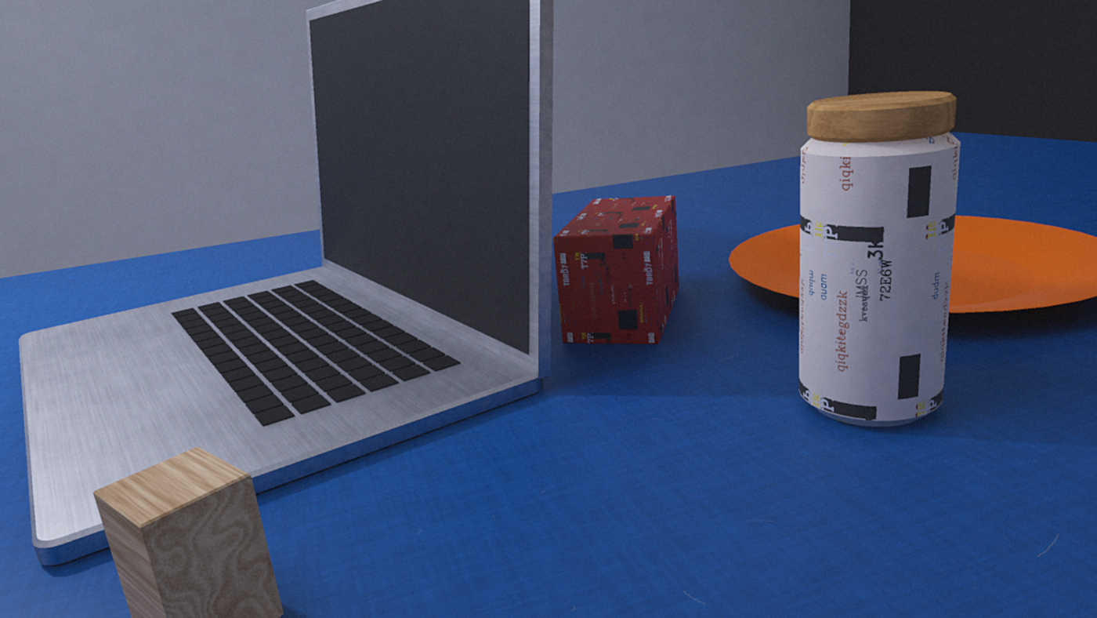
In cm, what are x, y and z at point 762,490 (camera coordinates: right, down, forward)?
(8.6, 7.3, 31.5)

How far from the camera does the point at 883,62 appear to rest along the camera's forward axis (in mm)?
4072

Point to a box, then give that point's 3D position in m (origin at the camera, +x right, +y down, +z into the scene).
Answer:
(617, 270), at (0.041, -0.023, 0.469)

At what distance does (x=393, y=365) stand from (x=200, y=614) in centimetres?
21.4

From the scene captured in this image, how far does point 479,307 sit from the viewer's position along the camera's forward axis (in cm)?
46.4

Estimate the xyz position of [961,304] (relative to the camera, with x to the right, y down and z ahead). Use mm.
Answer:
(255, -3, 484)

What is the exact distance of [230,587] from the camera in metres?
0.252

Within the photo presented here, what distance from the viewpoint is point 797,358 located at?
43.9 cm

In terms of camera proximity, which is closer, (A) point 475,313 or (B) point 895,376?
(B) point 895,376

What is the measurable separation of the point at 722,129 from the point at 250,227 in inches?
90.82

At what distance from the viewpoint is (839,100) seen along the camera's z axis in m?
0.341

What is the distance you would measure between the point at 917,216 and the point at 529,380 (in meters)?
0.203

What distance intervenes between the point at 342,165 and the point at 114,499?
42.2cm

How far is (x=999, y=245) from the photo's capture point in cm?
58.1

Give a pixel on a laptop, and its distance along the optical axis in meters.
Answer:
(381,299), 0.583 meters

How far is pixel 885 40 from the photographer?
403.5 cm

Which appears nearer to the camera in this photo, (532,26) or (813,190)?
(813,190)

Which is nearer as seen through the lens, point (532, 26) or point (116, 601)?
point (116, 601)

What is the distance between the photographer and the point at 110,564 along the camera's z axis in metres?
0.308
